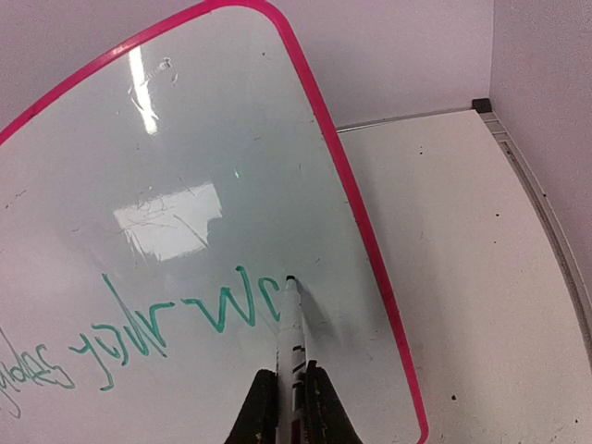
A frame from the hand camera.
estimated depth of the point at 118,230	12.6 cm
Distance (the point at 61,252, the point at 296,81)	13.3 cm
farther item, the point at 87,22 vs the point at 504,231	the point at 87,22
